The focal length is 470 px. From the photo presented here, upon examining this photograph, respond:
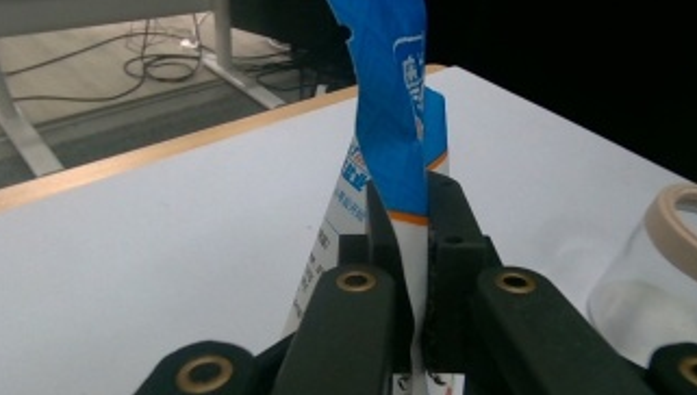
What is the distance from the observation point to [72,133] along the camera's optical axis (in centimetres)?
158.3

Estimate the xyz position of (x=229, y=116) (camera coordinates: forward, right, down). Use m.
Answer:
(1.795, -0.439, -0.300)

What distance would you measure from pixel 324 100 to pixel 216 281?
0.941ft

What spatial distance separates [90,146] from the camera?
5.052 ft

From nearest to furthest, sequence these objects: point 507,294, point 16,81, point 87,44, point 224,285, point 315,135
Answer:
point 507,294 < point 224,285 < point 315,135 < point 16,81 < point 87,44

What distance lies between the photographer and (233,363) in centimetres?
6.3

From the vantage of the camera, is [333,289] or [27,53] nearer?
[333,289]

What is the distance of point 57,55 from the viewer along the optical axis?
200.9cm

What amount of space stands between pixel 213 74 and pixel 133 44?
435mm

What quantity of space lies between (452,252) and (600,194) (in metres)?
0.401

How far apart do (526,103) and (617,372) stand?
0.552 meters

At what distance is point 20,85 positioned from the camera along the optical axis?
5.849 feet

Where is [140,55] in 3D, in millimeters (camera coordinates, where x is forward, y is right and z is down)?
(2109, -891, -609)

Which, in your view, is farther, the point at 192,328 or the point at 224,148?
the point at 224,148

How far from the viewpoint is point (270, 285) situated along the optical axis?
297 mm

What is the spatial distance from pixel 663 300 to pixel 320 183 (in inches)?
9.93

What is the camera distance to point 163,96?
1.856m

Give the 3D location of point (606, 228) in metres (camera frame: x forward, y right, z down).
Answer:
(0.382, 0.218, 0.026)

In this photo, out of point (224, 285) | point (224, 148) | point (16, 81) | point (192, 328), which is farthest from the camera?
point (16, 81)

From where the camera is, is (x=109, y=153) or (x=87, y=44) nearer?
(x=109, y=153)

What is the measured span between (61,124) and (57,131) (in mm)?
43

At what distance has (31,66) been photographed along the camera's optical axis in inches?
74.94

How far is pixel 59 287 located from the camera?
279mm
